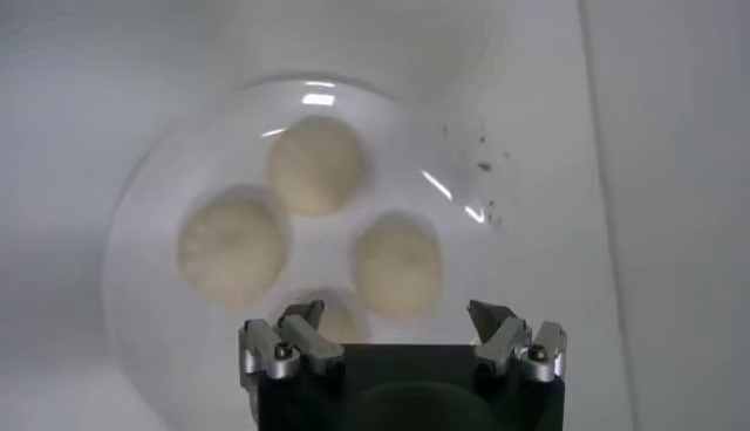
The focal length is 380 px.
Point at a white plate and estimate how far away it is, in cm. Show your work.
Location: (172, 332)
Edges: (107, 312), (435, 186)
Apparent span = √((435 − 107)² + (312 − 186)²) = 351 px
Actual span ≈ 28.2 cm
Depth = focal length × actual span ÷ apparent span = 380 × 28.2 ÷ 351 = 30.5 cm
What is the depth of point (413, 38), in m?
0.37
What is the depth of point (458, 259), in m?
0.35
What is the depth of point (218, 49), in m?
0.33
